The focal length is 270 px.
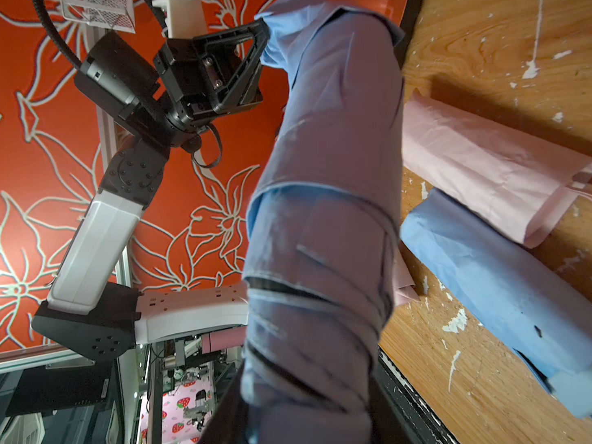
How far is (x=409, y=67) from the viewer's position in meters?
0.331

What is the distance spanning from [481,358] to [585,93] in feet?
0.744

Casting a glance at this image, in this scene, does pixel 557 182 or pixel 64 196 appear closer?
pixel 557 182

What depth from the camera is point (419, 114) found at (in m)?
0.267

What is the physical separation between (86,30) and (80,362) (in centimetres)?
83.3

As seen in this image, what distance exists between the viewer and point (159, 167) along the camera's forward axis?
352 millimetres

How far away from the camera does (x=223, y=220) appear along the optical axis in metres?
0.796

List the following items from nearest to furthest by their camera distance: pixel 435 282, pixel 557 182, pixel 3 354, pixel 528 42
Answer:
pixel 557 182 → pixel 528 42 → pixel 435 282 → pixel 3 354

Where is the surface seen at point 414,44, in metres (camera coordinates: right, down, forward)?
(0.145, -0.203, 0.322)

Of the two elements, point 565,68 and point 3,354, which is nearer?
point 565,68

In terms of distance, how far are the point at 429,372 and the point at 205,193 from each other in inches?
24.98

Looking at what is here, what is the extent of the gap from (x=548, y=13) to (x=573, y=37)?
0.029m

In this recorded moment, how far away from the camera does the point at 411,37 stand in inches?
12.79

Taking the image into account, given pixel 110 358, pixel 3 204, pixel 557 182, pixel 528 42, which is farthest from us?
pixel 3 204

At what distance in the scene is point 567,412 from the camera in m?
0.208

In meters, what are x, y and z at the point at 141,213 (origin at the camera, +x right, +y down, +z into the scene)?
(-0.204, -0.011, 0.367)

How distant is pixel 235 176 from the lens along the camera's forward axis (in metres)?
0.768

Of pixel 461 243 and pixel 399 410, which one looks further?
pixel 461 243

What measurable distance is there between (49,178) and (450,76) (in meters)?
0.790

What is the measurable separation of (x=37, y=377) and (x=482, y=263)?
1104 mm

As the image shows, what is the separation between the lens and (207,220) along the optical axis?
779 mm

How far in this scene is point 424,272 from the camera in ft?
1.075

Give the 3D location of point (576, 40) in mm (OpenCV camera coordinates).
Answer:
(202, -122, 185)
